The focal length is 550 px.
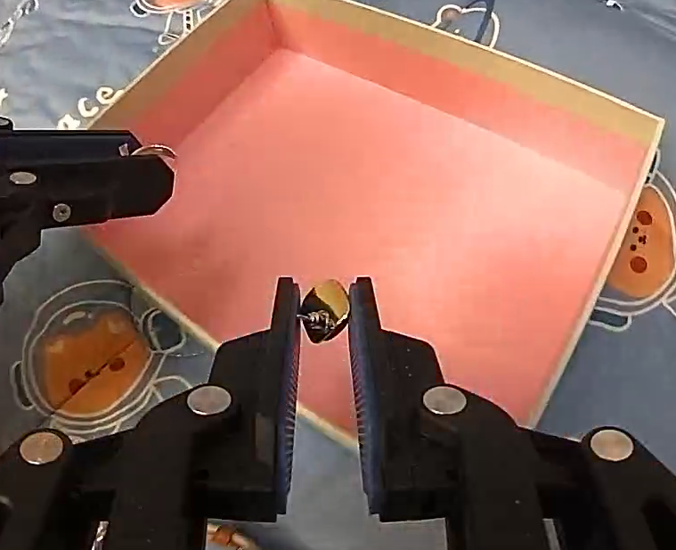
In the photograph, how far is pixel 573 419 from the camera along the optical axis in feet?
0.585

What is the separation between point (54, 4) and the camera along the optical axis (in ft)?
1.069

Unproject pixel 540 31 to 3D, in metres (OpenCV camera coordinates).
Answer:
(0.100, -0.113, 0.233)

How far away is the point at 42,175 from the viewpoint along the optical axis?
12.7cm

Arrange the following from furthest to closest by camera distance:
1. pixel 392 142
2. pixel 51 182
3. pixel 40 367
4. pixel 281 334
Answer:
pixel 392 142, pixel 40 367, pixel 51 182, pixel 281 334

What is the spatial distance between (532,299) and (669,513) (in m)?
0.146

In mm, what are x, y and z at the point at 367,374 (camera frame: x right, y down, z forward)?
(5, 18, 95)

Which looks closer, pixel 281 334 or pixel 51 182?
pixel 281 334

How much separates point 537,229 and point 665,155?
0.228ft

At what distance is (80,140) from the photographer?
155mm

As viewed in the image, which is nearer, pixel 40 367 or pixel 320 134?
pixel 40 367

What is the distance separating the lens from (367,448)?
0.085m

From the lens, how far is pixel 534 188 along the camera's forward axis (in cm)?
22.1

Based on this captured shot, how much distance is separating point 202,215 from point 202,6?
149 millimetres

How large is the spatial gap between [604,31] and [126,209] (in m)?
0.228

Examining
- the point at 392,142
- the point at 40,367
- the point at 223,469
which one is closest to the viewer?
the point at 223,469

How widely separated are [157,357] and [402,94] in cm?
16.4

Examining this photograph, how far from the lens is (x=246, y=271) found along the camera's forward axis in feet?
0.734

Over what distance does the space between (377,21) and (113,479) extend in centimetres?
20.9

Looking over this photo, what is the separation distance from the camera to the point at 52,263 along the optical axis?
9.15 inches

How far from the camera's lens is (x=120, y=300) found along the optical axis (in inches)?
8.86

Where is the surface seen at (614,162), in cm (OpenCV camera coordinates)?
(11.4, -4.1, 20.1)

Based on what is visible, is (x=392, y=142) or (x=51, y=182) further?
(x=392, y=142)
